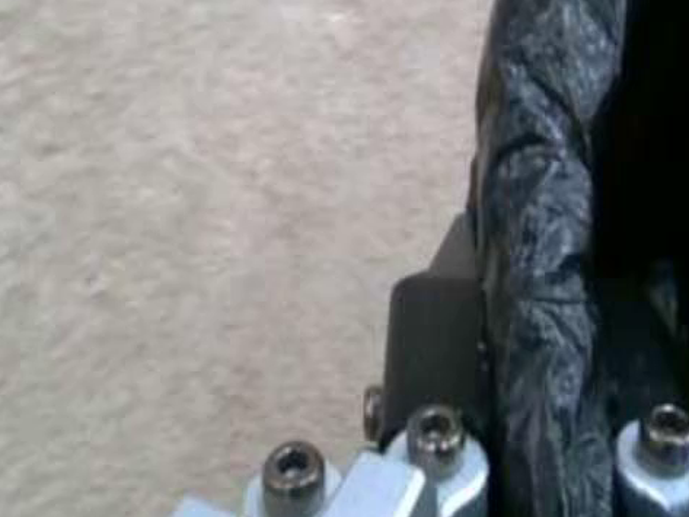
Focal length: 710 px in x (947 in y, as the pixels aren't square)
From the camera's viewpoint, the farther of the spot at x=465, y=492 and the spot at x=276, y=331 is the spot at x=276, y=331.
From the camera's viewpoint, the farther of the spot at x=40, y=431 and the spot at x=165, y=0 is the spot at x=165, y=0.
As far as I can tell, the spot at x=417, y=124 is 39.2 centimeters from the camera.
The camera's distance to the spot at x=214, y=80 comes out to 38.7 centimeters.
